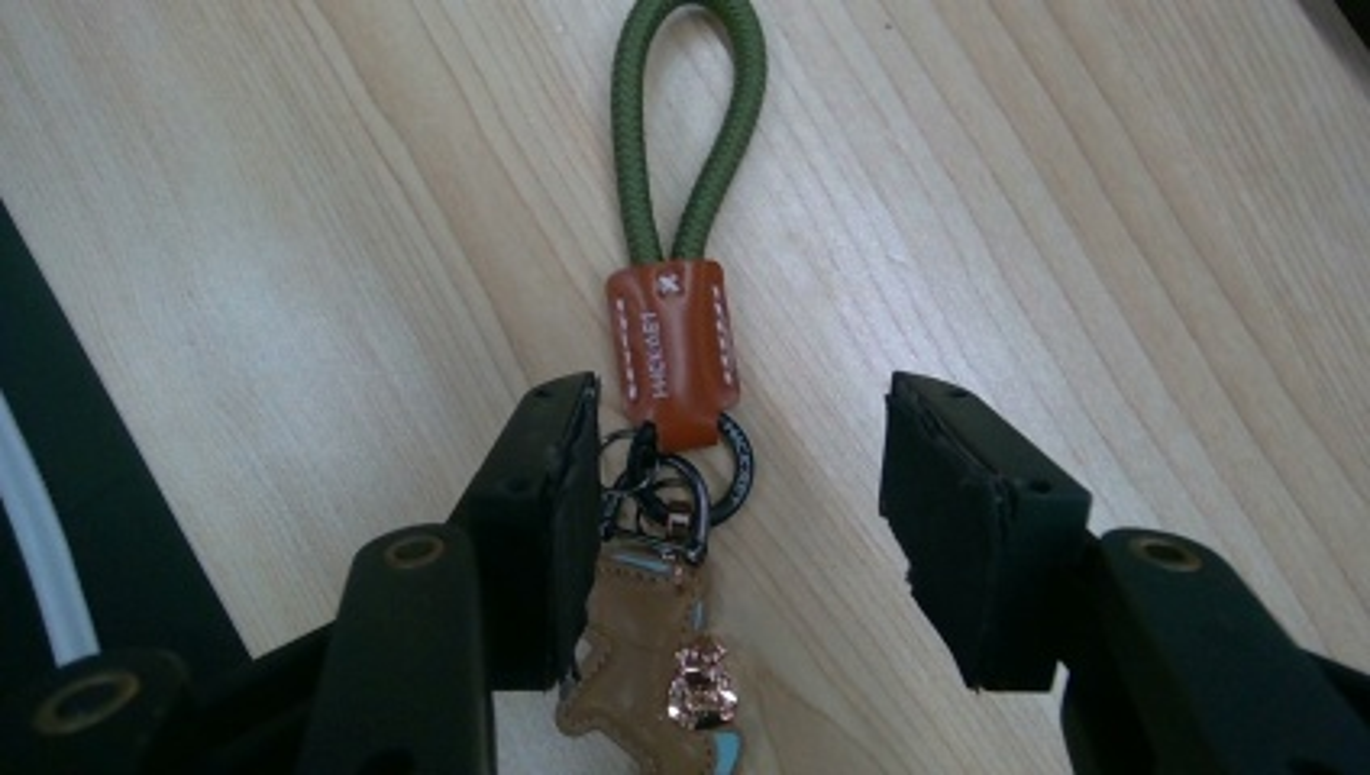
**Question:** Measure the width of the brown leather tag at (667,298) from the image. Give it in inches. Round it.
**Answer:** Around 1 inch.

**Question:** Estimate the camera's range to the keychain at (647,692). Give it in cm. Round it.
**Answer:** Around 15 centimeters.

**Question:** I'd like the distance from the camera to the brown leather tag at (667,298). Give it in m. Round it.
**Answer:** Around 0.15 meters.

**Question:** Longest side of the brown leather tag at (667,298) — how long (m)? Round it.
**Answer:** Around 0.04 meters.

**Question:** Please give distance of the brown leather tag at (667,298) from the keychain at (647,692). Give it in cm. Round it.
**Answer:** Around 9 centimeters.

